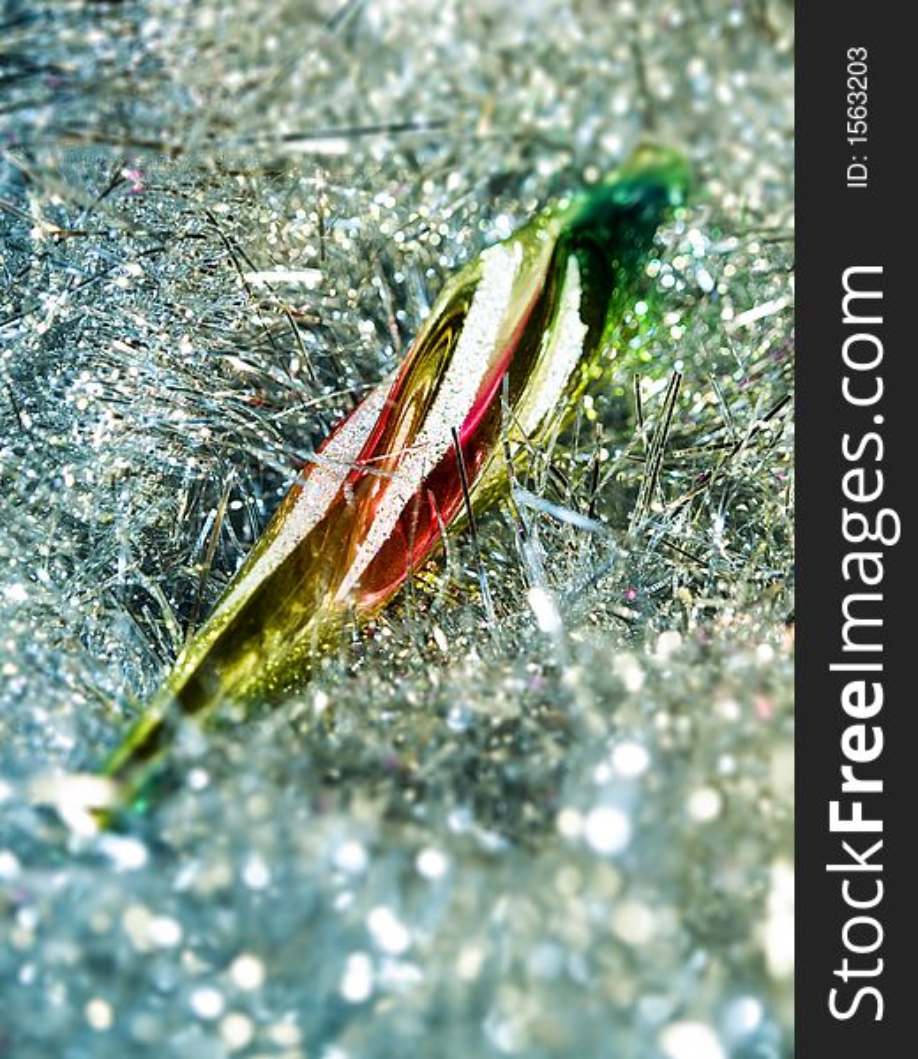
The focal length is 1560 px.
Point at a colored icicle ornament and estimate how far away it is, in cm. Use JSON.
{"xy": [422, 450], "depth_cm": 21.3}
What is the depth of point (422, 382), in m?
0.215
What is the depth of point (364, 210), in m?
0.224
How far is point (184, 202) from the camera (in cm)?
21.8
